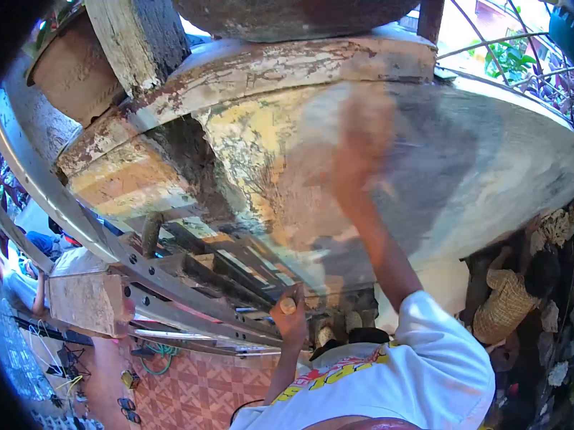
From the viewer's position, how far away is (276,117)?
0.271m

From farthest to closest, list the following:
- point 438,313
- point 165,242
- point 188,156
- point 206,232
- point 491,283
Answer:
point 491,283, point 206,232, point 165,242, point 188,156, point 438,313

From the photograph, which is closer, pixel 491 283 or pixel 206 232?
pixel 206 232

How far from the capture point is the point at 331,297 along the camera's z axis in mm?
1631

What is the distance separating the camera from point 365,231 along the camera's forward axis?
1.161 ft

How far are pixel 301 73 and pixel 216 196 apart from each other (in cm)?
30.6

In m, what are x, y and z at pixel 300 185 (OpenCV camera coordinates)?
(0.025, -0.056, 0.421)

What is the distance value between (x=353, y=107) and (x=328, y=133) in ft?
0.168

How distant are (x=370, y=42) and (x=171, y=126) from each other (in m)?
0.307

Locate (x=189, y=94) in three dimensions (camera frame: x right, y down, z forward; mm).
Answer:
(-124, -147, 223)

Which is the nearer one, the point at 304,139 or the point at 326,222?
the point at 304,139

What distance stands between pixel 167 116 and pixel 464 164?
0.584m

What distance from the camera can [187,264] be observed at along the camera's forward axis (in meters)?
0.372

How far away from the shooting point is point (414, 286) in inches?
13.49

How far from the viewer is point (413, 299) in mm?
323

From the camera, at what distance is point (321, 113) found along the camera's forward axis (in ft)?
0.860

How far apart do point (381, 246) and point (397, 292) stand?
0.102m

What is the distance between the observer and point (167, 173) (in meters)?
0.338

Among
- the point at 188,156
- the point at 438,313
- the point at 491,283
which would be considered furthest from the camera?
the point at 491,283

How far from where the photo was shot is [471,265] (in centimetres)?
126.7

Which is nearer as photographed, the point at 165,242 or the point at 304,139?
the point at 304,139

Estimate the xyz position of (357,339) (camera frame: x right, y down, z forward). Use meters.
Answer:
(0.419, 0.769, 1.147)

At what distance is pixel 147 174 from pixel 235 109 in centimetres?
21.4
